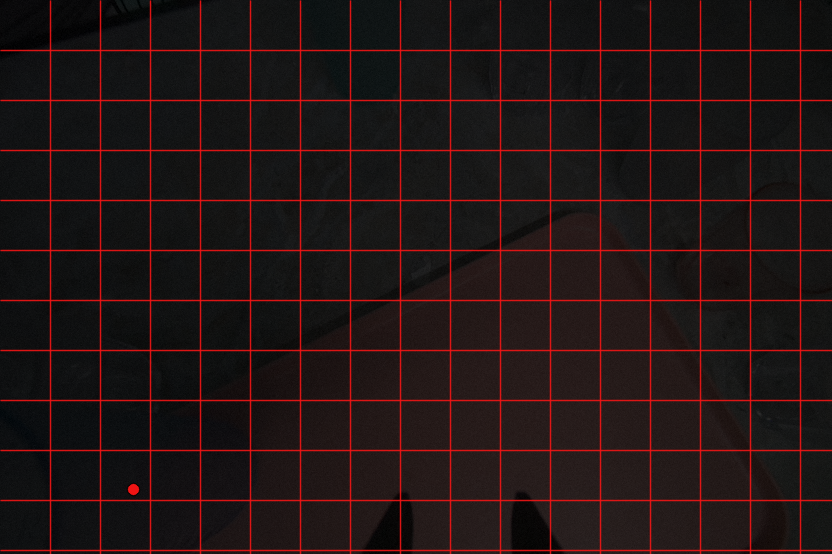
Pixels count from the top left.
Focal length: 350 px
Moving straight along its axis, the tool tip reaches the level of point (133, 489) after 2.0 centimetres.
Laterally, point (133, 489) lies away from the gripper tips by 11.6 centimetres left.
